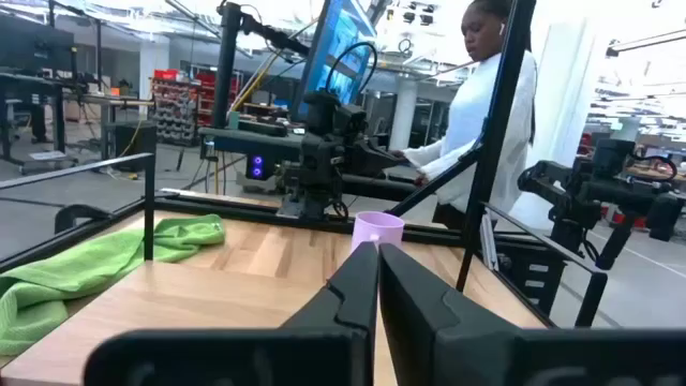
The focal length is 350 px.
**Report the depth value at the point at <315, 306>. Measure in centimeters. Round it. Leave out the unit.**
6

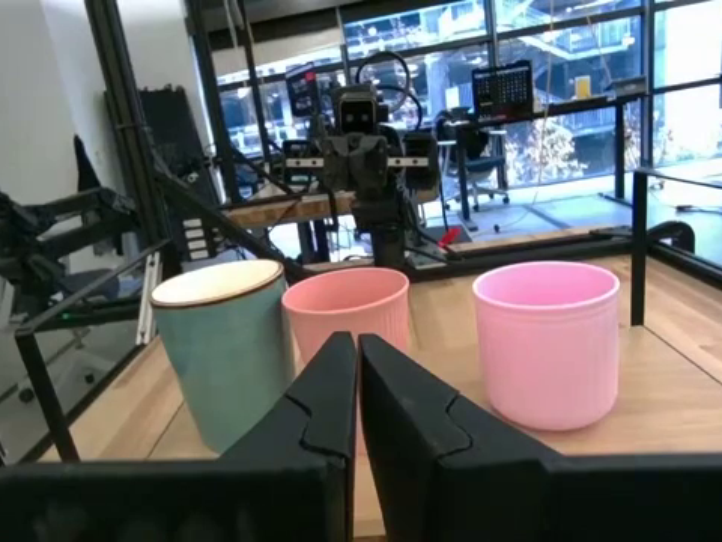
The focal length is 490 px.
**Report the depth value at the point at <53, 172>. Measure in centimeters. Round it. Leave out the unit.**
365

